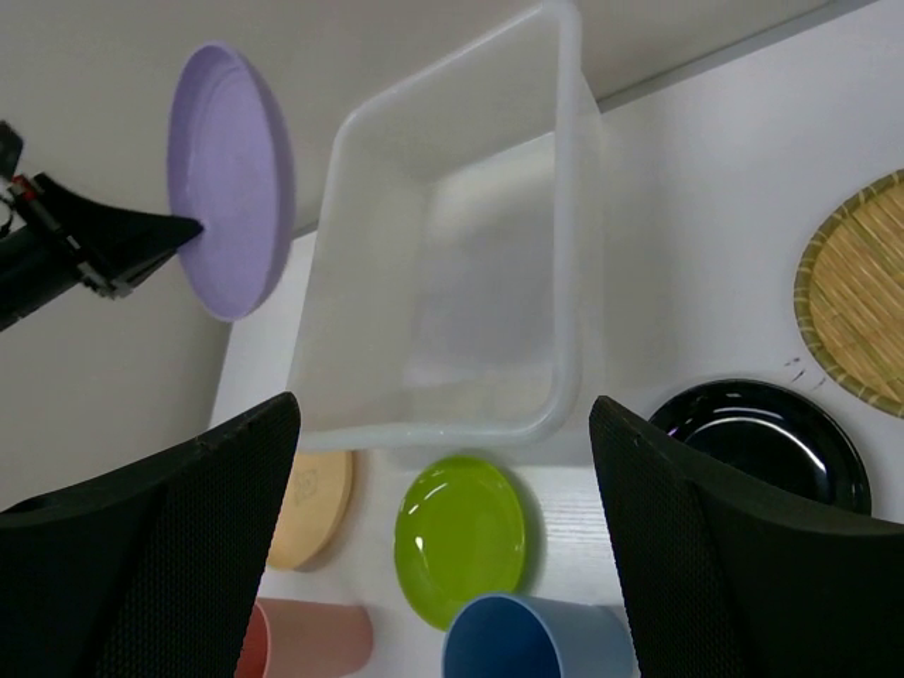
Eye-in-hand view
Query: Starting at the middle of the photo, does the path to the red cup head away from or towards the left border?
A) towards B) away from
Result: A
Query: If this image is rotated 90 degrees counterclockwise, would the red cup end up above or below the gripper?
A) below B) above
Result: A
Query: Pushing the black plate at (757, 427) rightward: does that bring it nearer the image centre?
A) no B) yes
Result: A
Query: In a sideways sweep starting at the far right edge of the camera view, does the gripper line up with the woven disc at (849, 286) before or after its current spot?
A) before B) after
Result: A
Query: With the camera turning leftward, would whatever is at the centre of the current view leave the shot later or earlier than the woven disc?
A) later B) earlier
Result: A
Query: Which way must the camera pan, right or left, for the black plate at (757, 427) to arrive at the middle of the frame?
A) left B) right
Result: B
